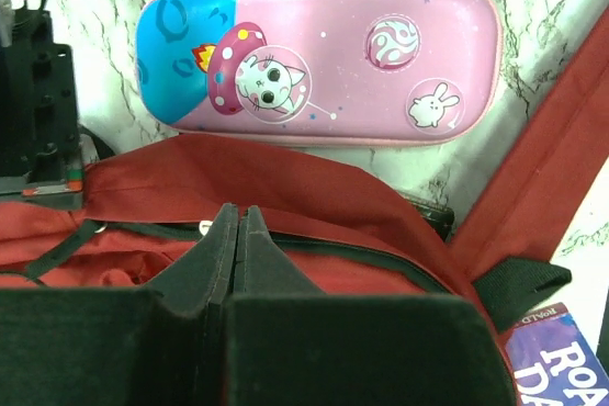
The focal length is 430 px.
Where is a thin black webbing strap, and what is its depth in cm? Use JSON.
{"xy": [519, 283], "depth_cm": 26.6}
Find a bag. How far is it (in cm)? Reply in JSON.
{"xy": [307, 58], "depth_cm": 25.4}
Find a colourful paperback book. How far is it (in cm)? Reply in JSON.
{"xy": [559, 373], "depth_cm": 29.4}
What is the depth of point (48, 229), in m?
0.27
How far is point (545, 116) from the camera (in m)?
0.25
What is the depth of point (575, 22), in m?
0.25
